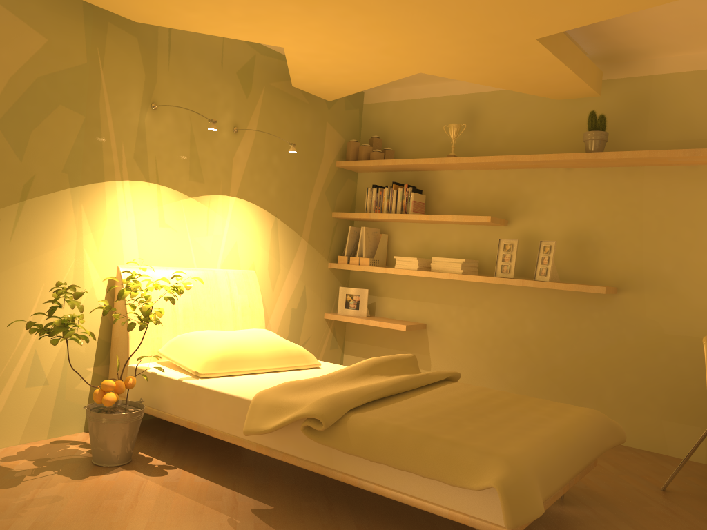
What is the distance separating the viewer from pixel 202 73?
12.1 feet

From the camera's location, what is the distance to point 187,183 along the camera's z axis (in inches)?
144

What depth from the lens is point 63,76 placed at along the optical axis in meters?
3.01

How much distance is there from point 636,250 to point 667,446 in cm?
119

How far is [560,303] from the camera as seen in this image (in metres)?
4.05

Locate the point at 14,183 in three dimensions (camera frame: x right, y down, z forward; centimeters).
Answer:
(-159, -38, 287)

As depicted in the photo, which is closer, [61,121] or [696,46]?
[61,121]

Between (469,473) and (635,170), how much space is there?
2.61 meters

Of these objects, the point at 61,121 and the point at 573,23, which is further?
the point at 61,121

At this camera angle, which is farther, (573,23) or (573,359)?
(573,359)

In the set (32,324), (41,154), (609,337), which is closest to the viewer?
(32,324)

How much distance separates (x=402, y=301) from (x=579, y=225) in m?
1.45

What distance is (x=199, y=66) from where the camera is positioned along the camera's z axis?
12.1 ft

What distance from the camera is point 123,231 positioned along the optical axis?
335 centimetres

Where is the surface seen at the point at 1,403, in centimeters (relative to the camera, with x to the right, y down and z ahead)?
(-166, 65, 289)

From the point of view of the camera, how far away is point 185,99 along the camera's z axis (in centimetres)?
361

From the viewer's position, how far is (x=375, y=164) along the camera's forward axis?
15.1 ft

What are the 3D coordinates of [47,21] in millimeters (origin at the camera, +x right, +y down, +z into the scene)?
(-1467, -1166, 2933)

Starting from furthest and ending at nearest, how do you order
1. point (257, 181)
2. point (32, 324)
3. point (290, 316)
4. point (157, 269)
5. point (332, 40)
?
point (290, 316) → point (257, 181) → point (157, 269) → point (332, 40) → point (32, 324)

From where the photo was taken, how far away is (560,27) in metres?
2.80

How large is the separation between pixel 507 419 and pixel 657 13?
2.23 meters

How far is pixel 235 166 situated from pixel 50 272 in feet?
4.51

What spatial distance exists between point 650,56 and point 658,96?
246mm
